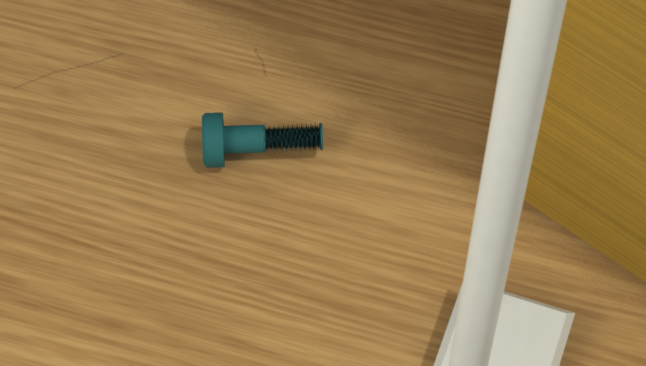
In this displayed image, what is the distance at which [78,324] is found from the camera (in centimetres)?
43.8

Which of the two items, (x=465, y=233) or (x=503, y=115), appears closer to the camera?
(x=503, y=115)

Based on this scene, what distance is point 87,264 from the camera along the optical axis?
1.468 feet

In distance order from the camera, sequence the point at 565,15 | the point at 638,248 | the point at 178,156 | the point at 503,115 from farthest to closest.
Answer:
the point at 178,156
the point at 638,248
the point at 565,15
the point at 503,115

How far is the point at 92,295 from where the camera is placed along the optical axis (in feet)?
1.452

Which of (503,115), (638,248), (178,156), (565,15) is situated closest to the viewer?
(503,115)

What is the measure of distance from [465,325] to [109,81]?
22.5 centimetres

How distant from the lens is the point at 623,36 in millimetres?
380

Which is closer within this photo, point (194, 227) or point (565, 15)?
point (565, 15)

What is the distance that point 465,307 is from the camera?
275 mm

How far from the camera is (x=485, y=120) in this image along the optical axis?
0.474 metres

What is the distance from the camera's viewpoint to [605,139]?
0.413 meters

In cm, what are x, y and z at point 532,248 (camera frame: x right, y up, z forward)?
(5.7, -1.8, 45.2)

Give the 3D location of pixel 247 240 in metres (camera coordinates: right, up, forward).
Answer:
(-0.021, -0.016, 0.452)

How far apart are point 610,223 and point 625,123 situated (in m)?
0.043

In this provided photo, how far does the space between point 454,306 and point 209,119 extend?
0.085 metres

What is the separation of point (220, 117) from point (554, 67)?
98mm

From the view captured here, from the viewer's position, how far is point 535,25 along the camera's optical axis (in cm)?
20.9

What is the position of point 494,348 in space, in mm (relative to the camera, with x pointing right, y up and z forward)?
(44, -42, 422)

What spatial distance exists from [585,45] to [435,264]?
8.4 centimetres

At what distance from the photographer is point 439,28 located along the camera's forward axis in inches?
19.37
